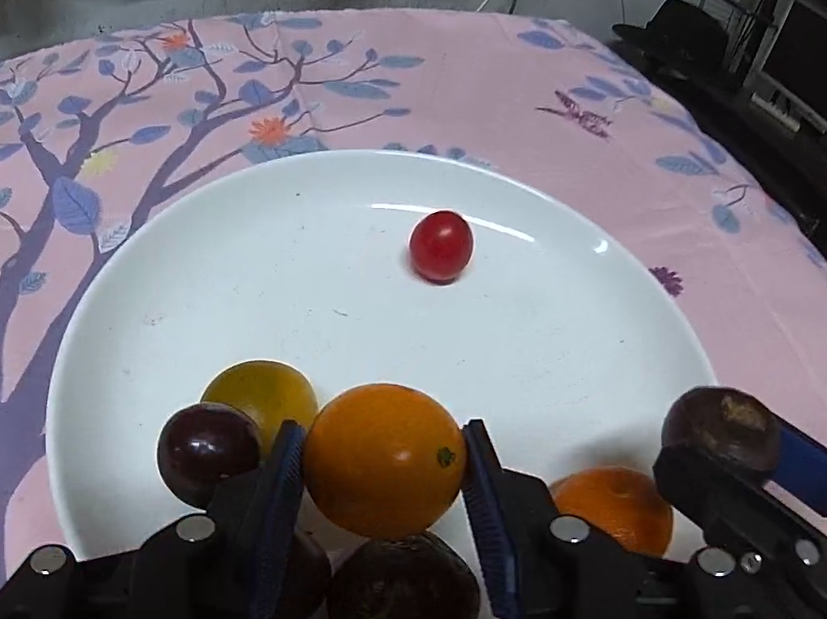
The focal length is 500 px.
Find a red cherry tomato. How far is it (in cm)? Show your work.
Pixel: (441, 247)
Opposite edges: (423, 280), (457, 212)
Apparent span = sqrt((457 - 423)^2 + (280 - 212)^2) = 76 px
Actual span: about 3.4 cm
Depth = focal length * actual span / apparent span = 500 * 3.4 / 76 = 22.4 cm
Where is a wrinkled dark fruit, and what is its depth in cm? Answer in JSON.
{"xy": [401, 607], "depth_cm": 11.5}
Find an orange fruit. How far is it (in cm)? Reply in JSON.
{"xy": [380, 456], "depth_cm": 10.4}
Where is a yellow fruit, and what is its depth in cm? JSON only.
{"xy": [263, 396], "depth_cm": 14.2}
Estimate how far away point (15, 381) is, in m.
0.167
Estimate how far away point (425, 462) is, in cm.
10.4
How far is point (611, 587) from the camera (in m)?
0.061
